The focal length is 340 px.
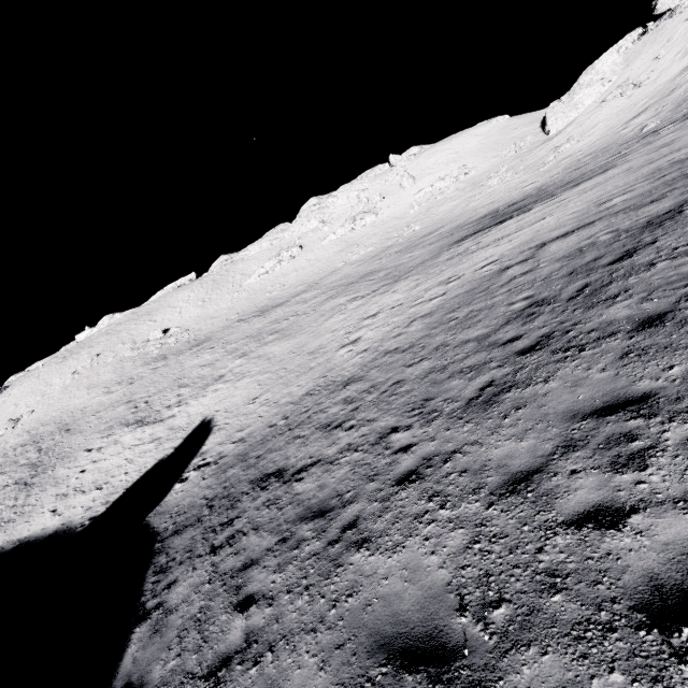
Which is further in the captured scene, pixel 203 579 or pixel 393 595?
pixel 203 579

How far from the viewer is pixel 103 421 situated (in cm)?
3294

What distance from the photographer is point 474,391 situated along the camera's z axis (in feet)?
25.9

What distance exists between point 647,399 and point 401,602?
4.32 meters

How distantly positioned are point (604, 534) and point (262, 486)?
31.1ft

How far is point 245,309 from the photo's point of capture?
2194 inches

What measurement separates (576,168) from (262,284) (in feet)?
156

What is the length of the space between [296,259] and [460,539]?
6390 cm

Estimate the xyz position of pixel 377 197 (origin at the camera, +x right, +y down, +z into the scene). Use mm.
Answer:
(6601, -28606, 67062)

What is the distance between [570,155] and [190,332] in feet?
186

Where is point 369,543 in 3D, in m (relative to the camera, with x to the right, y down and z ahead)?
(0.42, 3.28, 5.66)

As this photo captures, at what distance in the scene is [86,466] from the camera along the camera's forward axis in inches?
1020

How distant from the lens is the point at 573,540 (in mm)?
3768

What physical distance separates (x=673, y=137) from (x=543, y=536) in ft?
112

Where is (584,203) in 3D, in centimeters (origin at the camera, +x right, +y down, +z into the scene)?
(1200, -701, 1719)

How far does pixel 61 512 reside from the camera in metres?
21.0

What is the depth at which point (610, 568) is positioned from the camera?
10.9 ft

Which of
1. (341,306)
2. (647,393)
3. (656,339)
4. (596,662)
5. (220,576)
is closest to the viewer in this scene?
(596,662)

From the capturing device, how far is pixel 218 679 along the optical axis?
505 centimetres

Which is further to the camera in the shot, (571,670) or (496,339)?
(496,339)

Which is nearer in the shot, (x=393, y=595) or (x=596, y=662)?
(x=596, y=662)

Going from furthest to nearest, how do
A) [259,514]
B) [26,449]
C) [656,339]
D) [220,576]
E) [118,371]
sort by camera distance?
[118,371] > [26,449] > [259,514] > [220,576] > [656,339]

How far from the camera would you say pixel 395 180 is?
70.2 metres
